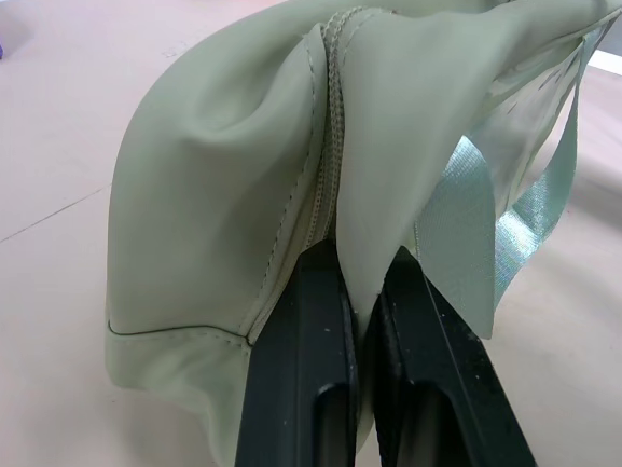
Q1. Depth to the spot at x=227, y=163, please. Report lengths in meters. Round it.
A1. About 0.08 m

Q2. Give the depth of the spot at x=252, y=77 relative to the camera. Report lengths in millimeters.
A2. About 91 mm

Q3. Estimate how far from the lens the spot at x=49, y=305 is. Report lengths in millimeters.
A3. About 209 mm

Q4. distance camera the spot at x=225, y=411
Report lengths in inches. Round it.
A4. About 5 in

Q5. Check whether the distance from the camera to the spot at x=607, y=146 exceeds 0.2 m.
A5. Yes

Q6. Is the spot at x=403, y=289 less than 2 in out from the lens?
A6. No

